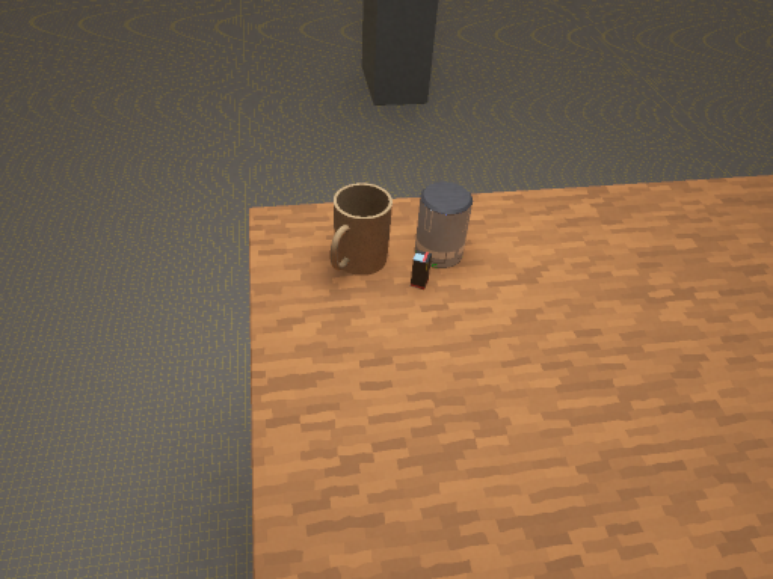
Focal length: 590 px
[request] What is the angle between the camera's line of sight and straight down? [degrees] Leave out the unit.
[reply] 45
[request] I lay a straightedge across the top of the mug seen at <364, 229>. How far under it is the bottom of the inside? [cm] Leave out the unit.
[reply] 10
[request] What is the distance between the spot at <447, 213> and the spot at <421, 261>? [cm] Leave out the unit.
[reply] 7
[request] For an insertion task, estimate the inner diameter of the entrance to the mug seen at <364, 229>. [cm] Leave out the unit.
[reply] 7
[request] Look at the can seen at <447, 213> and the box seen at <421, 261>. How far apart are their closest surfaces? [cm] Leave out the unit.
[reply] 3
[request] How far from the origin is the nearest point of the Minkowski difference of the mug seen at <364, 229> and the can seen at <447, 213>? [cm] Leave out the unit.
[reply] 4
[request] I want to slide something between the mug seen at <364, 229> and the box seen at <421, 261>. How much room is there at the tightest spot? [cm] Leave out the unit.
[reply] 5
